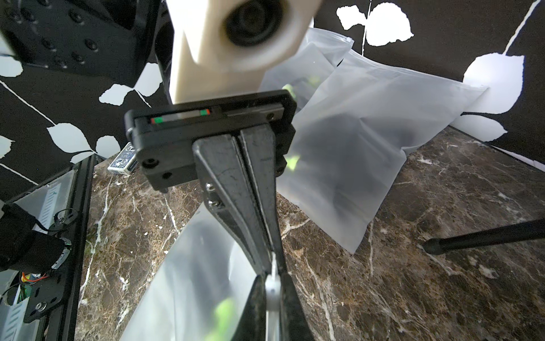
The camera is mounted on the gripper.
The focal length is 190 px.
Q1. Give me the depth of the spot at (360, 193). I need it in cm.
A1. 26 cm, roughly.

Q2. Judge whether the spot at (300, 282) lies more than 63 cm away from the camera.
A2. No.

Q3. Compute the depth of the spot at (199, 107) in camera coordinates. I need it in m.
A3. Estimated at 0.11 m.

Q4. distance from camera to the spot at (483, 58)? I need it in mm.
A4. The depth is 284 mm.

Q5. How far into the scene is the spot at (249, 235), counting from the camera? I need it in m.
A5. That's 0.09 m.

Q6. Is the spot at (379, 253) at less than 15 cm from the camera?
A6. No.

